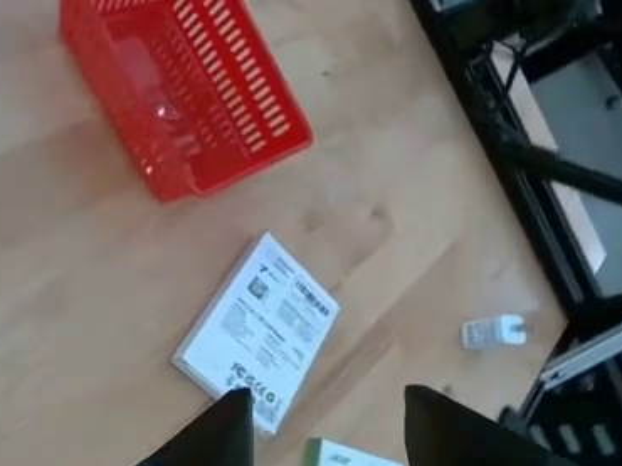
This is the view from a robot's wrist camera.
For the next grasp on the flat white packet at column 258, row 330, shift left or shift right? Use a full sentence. From the hand's current position, the flat white packet at column 258, row 330 is to the left.
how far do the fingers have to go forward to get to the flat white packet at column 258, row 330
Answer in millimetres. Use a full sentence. Along the tool axis, the flat white packet at column 258, row 330 sits beyond the tool tip by 243 millimetres.
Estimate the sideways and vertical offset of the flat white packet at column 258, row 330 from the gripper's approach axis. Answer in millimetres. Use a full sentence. To line the gripper up with the flat white packet at column 258, row 330 in its own frame, it should move 22 millimetres left and 83 millimetres down.
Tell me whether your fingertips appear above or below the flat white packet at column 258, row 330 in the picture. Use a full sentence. In the picture, the fingertips are below the flat white packet at column 258, row 330.
